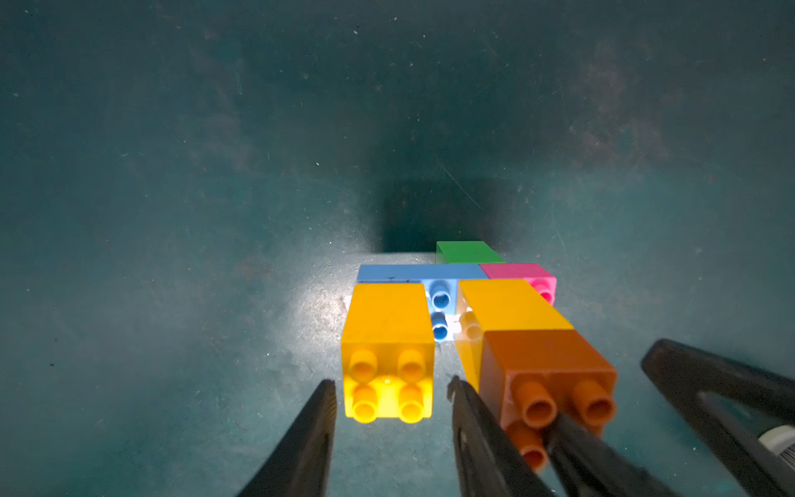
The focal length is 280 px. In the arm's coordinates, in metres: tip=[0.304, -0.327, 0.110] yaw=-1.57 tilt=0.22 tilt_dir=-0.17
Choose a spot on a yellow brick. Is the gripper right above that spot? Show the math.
Yellow brick: at (387, 334)
Spot straight below the gripper: (394, 400)
Error right in the image ≈ -0.002 m
Error up in the image ≈ 0.021 m
Image right, in the arm's axes = (cos(yaw), sin(yaw)) = (cos(-1.57), sin(-1.57)) = (0.001, -1.000)
Image up, in the arm's axes = (-sin(yaw), cos(yaw)) = (1.000, 0.001)
Move = error right × image right + error up × image up = -0.002 × (0.001, -1.000) + 0.021 × (1.000, 0.001) = (0.021, 0.002) m
New position = tip + move = (0.304, -0.327) + (0.021, 0.002) = (0.325, -0.325) m
Length of the move = √(0.021² + 0.002²) = 0.021 m
Lined up (within 0.02 m)? 0.021 ≥ 0.02, so no
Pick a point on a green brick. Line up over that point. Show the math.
Green brick: at (454, 252)
Spot straight below the gripper: (394, 400)
Error right in the image ≈ 0.037 m
Error up in the image ≈ 0.027 m
Image right, in the arm's axes = (cos(yaw), sin(yaw)) = (cos(-1.57), sin(-1.57)) = (0.001, -1.000)
Image up, in the arm's axes = (-sin(yaw), cos(yaw)) = (1.000, 0.001)
Move = error right × image right + error up × image up = 0.037 × (0.001, -1.000) + 0.027 × (1.000, 0.001) = (0.027, -0.037) m
New position = tip + move = (0.304, -0.327) + (0.027, -0.037) = (0.331, -0.364) m
Length of the move = √(0.027² + (-0.037)²) = 0.046 m
Lined up before the move (within 0.02 m)? 0.046 ≥ 0.02, so no
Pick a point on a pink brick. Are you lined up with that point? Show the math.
Pink brick: at (528, 271)
Spot straight below the gripper: (394, 400)
Error right in the image ≈ 0.067 m
Error up in the image ≈ 0.026 m
Image right, in the arm's axes = (cos(yaw), sin(yaw)) = (cos(-1.57), sin(-1.57)) = (0.001, -1.000)
Image up, in the arm's axes = (-sin(yaw), cos(yaw)) = (1.000, 0.001)
Move = error right × image right + error up × image up = 0.067 × (0.001, -1.000) + 0.026 × (1.000, 0.001) = (0.026, -0.067) m
New position = tip + move = (0.304, -0.327) + (0.026, -0.067) = (0.330, -0.394) m
Length of the move = √(0.026² + (-0.067)²) = 0.072 m
Lined up (within 0.02 m)? 0.072 ≥ 0.02, so no
